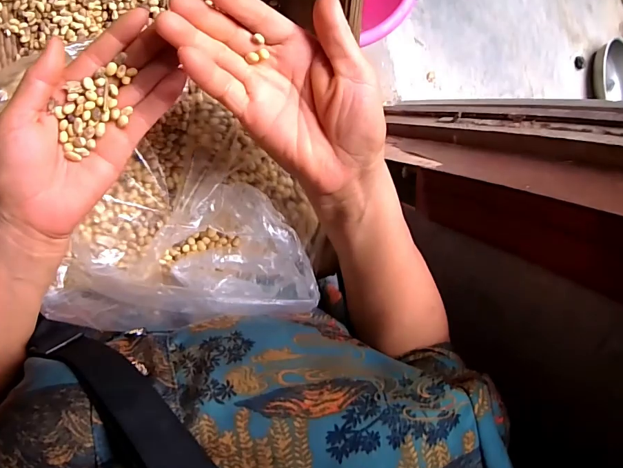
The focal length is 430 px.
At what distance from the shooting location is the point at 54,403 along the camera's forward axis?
179 mm

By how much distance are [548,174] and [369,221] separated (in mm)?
223

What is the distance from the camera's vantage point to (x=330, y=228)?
0.303 meters

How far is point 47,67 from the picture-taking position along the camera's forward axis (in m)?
0.195

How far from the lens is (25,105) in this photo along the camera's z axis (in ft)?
0.631

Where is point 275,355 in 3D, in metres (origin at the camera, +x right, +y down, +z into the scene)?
(-0.017, 0.066, 0.226)

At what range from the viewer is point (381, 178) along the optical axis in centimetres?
28.8

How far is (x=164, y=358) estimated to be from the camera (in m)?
0.226

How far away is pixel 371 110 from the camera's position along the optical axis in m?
0.247

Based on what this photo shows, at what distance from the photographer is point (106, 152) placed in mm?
231

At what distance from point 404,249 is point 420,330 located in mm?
80

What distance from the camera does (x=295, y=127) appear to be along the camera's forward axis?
0.251 meters

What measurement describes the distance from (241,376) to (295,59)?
0.600ft

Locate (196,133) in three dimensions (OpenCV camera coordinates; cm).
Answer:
(-8.8, -7.8, 31.4)

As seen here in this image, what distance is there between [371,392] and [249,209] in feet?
0.495

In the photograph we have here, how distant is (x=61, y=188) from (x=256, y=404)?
0.553 ft

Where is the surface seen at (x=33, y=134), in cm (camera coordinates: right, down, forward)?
(-15.7, -5.5, 20.0)
